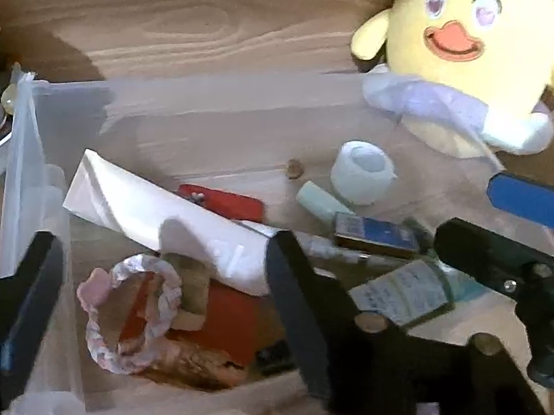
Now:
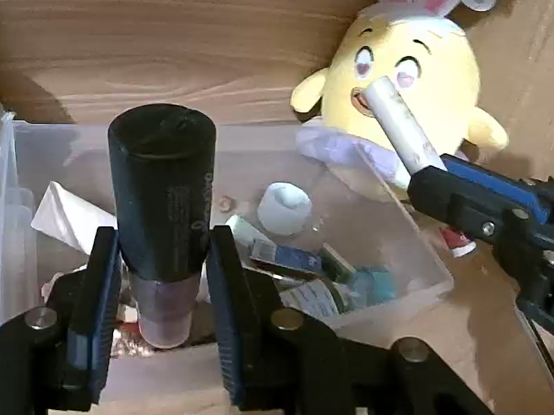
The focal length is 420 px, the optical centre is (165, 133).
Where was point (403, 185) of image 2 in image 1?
[492, 138]
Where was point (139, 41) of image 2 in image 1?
out of view
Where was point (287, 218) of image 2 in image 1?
[367, 184]
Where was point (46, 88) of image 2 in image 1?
[72, 44]
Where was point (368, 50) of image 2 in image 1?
out of view
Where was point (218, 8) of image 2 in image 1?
out of view
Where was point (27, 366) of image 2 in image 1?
on the gripper
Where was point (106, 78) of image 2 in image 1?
[142, 27]
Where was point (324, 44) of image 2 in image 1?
out of view
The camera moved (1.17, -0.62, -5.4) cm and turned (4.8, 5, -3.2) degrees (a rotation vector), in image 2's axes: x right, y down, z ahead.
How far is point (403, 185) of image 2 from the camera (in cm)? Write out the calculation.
In image 1: (492, 138)
Lens distortion: too large to triangulate
Depth by eye ≈ 28.9 cm
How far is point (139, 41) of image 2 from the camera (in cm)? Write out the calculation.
In image 1: out of view, so can't triangulate
Depth by eye ≈ 34.4 cm
